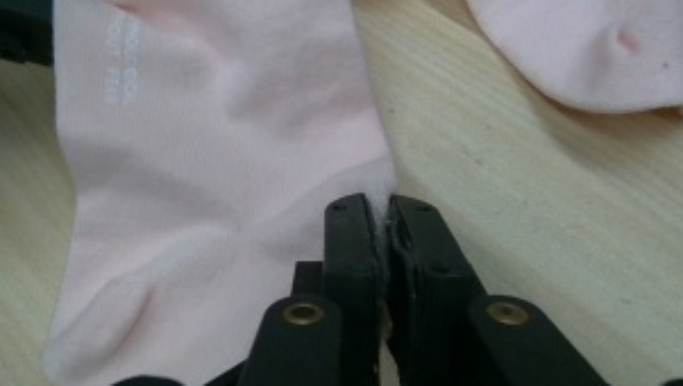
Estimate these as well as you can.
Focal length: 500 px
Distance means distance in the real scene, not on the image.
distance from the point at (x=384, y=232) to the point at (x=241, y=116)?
41mm.
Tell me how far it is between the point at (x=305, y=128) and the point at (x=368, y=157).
16mm.
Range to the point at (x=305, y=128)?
111mm.
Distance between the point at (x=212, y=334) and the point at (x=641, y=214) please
101mm.
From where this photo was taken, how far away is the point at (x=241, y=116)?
110mm.
